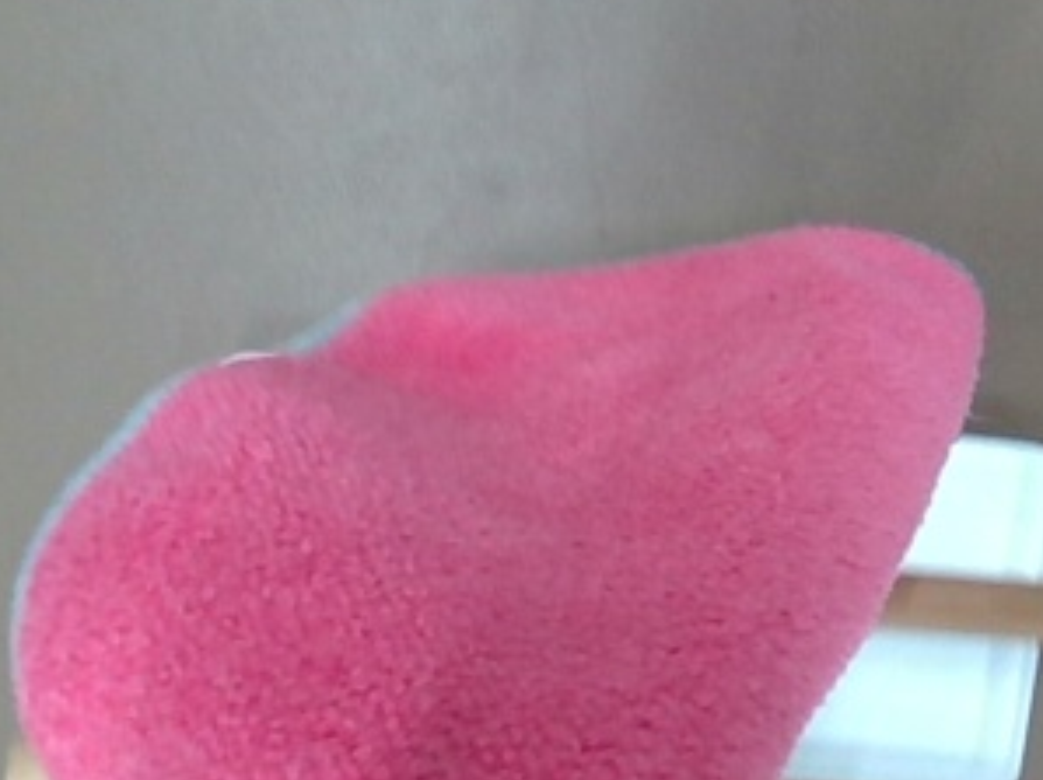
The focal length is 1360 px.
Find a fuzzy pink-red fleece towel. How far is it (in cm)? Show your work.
Pixel: (435, 631)
Endpoints: (169, 384), (795, 741)
Apparent size = √((795 − 169)² + (741 − 384)²) = 721 px
Actual size ≈ 8.7 cm
Distance = focal length × actual size ÷ apparent size = 1360 × 8.7 ÷ 721 = 16.4 cm
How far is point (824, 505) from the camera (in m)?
0.171
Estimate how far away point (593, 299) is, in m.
0.208
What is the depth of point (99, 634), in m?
0.149
